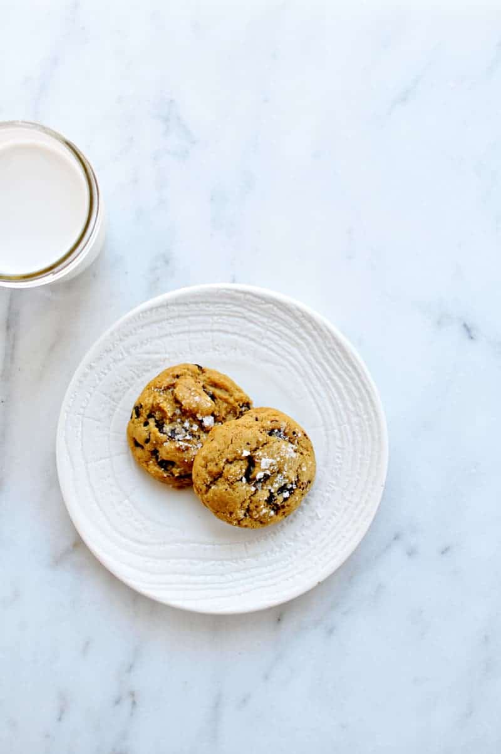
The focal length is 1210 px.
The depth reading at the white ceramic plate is 68.2 centimetres.
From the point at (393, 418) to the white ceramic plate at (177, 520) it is 13.7 centimetres.
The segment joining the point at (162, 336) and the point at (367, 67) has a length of 19.9 centimetres.
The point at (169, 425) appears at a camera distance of 66.6 centimetres.
